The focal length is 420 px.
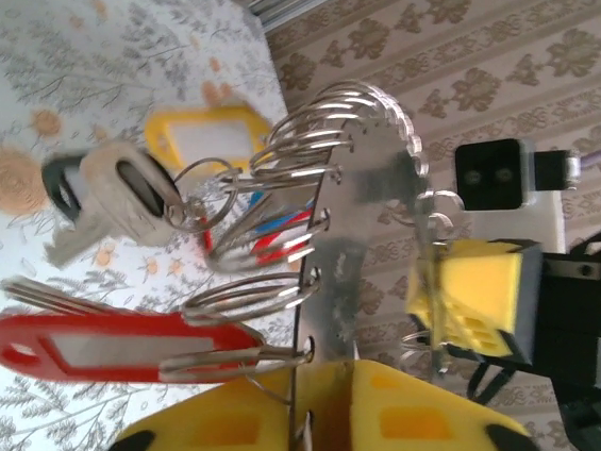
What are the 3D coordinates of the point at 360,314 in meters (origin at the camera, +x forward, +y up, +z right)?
(0.757, -0.163, 0.110)

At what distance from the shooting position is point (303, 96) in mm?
750

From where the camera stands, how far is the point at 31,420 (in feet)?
0.809

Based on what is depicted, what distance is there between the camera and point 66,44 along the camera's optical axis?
0.341 metres

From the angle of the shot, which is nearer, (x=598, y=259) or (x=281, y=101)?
(x=598, y=259)

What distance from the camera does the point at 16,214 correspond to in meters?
0.271

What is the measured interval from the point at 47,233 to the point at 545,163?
0.318 metres

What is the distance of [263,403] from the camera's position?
0.072 meters

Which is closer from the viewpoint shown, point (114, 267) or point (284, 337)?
point (114, 267)

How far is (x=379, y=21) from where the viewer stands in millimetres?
679

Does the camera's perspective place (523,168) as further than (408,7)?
No

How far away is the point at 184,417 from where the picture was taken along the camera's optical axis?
69mm

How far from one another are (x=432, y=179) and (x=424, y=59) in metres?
0.192

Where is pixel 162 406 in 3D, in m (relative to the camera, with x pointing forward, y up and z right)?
(0.332, -0.146, -0.111)

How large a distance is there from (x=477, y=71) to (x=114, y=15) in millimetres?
507

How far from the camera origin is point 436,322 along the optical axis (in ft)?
0.620

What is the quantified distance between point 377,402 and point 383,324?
70.0 centimetres
